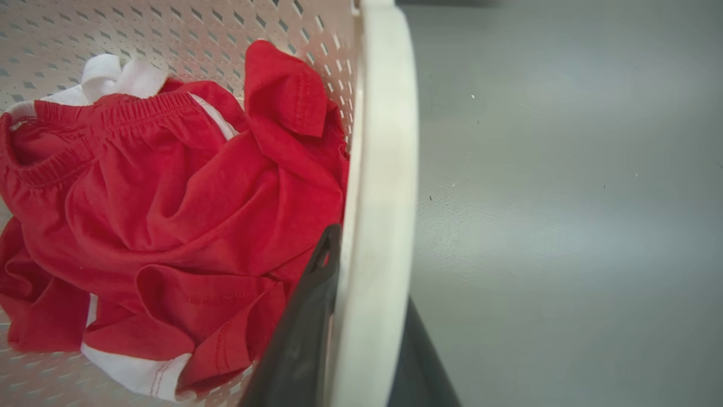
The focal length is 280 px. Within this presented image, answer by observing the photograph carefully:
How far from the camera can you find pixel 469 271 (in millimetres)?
187

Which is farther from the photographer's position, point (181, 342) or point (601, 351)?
point (601, 351)

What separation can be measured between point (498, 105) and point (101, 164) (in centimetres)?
24.6

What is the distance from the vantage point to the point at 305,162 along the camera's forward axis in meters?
0.161

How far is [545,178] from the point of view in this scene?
7.28 inches

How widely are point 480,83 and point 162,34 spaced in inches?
8.32

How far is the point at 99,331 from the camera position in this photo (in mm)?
159

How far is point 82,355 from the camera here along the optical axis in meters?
0.159

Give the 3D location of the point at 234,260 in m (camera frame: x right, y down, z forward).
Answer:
(-0.072, 0.019, 0.155)

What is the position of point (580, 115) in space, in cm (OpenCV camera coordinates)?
(14.8, -7.5, 18.5)

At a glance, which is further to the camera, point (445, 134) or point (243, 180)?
point (445, 134)

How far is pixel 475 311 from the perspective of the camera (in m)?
0.185

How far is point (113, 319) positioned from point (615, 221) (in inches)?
12.82

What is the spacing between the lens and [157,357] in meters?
0.143

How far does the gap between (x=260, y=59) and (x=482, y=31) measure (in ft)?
0.518

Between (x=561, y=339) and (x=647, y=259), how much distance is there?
3.00 inches

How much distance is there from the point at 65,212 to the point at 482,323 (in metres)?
0.278

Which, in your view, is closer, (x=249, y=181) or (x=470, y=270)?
(x=249, y=181)

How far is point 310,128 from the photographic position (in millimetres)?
160

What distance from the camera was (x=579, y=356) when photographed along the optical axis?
175 millimetres

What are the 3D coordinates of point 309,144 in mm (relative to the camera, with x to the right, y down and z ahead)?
(-33, -50, 170)
